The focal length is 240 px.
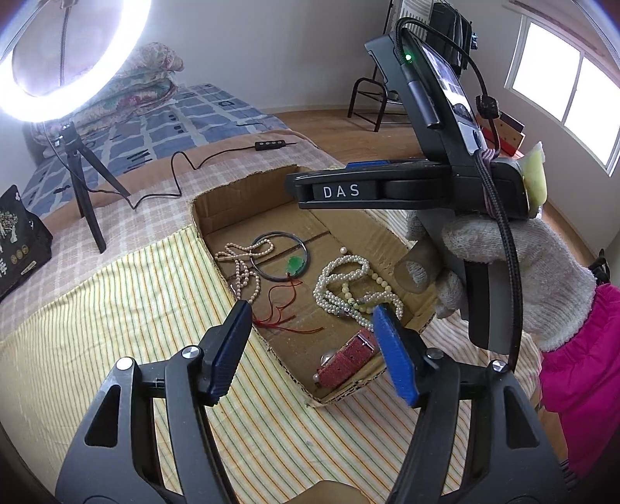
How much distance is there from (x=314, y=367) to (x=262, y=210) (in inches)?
8.63

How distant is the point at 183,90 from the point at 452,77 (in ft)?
4.75

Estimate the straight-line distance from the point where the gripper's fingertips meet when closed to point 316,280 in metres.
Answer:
0.14

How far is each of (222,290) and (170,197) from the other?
0.698 ft

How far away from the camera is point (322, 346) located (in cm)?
21.8

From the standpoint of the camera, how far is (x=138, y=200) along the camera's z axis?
0.33 meters

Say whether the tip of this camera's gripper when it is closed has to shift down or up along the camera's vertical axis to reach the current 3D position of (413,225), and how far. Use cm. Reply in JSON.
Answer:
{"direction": "up", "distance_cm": 4.7}

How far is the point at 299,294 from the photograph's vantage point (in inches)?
10.10

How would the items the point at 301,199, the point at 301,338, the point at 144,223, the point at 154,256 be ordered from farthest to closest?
the point at 144,223, the point at 154,256, the point at 301,338, the point at 301,199

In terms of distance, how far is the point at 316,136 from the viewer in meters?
1.37

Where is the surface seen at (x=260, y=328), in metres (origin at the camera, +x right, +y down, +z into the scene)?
(-0.050, 0.084, 0.224)

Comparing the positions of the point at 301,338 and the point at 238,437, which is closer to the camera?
the point at 238,437

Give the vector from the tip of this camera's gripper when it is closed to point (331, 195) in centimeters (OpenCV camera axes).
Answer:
(1.1, -6.0, -1.0)

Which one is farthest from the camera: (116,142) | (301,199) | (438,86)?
(116,142)

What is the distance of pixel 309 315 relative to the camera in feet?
0.79

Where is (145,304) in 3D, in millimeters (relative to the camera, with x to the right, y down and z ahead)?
(-188, 68, 218)

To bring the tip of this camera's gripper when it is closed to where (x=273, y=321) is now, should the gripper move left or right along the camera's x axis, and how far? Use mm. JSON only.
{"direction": "left", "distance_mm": 37}

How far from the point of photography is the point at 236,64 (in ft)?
3.83

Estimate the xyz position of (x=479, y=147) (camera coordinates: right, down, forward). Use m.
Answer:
(0.087, -0.050, 0.093)

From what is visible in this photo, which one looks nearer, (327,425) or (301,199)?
(301,199)

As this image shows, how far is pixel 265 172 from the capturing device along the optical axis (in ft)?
0.99

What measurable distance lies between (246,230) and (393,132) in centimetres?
178.5

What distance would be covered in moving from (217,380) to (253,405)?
14.6 centimetres

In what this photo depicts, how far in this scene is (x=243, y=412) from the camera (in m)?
0.17

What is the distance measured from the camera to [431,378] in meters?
0.06

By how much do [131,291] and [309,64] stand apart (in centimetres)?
188.5

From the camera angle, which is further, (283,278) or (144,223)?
(144,223)
